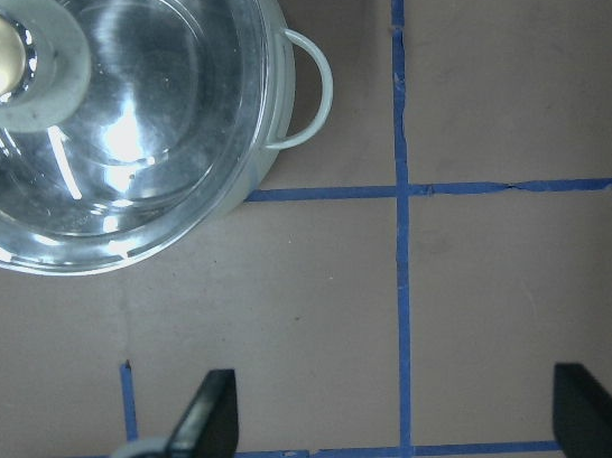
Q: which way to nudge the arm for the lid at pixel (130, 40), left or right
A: left
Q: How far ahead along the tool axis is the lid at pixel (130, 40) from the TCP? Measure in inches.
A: 8.6
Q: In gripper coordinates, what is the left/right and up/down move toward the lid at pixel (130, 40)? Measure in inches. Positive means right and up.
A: [-6.6, 5.4]
